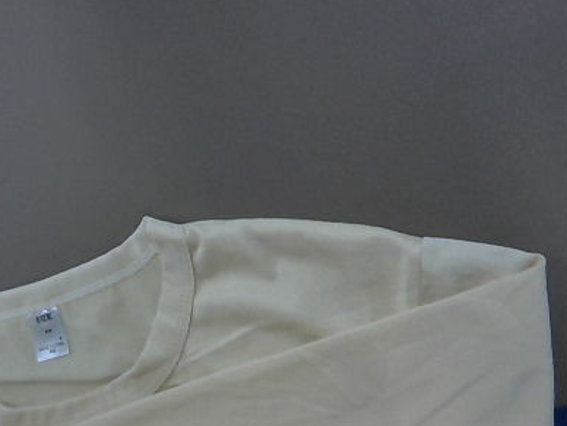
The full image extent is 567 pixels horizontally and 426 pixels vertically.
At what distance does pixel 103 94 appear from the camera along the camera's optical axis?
1.126ft

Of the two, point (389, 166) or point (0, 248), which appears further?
point (0, 248)

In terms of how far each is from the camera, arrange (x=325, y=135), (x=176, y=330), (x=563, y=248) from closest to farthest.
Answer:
(x=563, y=248) → (x=325, y=135) → (x=176, y=330)

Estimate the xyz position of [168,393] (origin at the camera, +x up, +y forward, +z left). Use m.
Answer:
(-0.089, 0.339, 0.057)

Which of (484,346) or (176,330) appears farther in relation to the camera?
(176,330)

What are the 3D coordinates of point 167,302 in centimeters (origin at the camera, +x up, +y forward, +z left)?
(-4.4, 33.7, 5.8)

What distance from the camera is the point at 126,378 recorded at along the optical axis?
0.346m

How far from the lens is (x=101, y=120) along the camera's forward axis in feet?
1.131

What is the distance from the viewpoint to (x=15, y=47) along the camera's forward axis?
0.357m

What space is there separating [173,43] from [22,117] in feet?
0.318

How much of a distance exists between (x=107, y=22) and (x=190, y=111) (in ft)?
0.218

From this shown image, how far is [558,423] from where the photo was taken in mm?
293

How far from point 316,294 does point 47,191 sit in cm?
15.6

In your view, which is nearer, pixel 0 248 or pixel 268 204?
pixel 268 204

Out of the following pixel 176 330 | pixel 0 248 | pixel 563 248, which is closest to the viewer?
pixel 563 248

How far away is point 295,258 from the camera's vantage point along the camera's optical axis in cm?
31.3

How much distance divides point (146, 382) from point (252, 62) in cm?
16.8

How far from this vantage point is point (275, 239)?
315 millimetres

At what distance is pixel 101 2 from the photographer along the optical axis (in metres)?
0.340

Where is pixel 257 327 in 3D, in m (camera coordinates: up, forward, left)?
(-0.054, 0.322, 0.012)

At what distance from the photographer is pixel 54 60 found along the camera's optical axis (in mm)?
351

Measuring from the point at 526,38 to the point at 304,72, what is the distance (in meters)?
0.097

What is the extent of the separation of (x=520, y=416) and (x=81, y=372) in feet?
0.704
